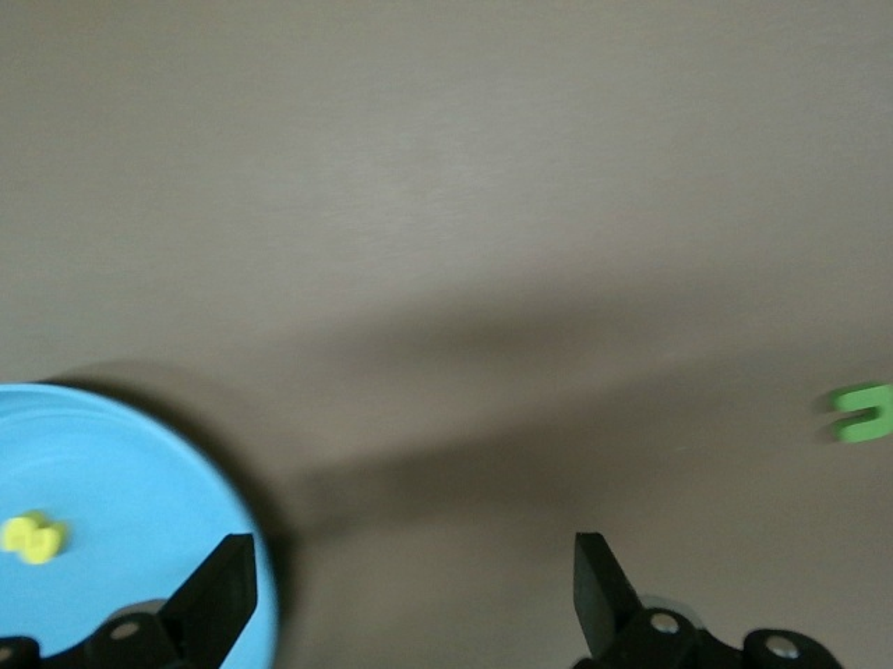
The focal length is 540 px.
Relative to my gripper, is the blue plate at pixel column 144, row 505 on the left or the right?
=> left
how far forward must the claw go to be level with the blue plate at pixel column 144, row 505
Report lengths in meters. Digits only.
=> 0.078
